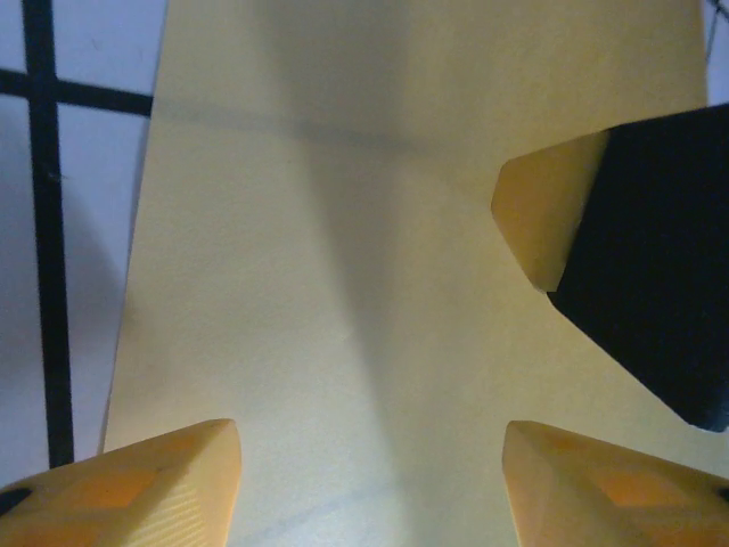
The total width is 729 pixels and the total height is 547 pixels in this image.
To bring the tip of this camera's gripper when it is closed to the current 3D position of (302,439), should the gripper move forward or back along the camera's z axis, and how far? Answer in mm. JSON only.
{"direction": "forward", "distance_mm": 25}

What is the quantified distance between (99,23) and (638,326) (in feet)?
0.36

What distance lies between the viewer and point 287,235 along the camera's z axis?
106 millimetres

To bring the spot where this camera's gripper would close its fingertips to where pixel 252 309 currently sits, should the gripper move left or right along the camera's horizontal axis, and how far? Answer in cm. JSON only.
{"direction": "left", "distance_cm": 2.7}

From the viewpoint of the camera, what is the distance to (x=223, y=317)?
0.327 ft

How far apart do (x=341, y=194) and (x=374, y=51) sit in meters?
0.04

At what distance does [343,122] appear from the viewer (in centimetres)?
11.0

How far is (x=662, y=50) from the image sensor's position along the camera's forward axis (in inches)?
8.37

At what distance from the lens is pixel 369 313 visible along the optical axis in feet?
0.41

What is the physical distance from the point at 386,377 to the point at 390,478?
0.04 metres

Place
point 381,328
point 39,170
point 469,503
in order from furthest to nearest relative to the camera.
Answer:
point 469,503 → point 381,328 → point 39,170

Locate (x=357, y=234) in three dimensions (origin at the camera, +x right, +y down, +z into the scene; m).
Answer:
(-0.001, -0.011, 0.118)

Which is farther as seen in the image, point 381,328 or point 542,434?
point 381,328

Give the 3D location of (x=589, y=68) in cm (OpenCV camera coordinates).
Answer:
(8.9, -8.1, 17.5)

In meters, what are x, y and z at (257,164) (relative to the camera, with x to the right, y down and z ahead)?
(-0.023, -0.024, 0.098)

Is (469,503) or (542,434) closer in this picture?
(542,434)

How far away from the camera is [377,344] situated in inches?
5.11

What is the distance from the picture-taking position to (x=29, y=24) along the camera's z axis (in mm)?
71

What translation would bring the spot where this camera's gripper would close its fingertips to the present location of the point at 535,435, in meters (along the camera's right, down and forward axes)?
(0.030, -0.005, -0.013)

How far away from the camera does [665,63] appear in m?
0.22

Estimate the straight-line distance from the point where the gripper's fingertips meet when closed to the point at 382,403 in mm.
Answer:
42

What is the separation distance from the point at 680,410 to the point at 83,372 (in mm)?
111

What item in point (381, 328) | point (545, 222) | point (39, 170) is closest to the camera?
point (39, 170)

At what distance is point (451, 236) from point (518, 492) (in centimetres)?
7.8

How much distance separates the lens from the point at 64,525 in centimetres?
5.9

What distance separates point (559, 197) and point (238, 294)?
0.236 feet

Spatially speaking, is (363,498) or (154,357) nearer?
(154,357)
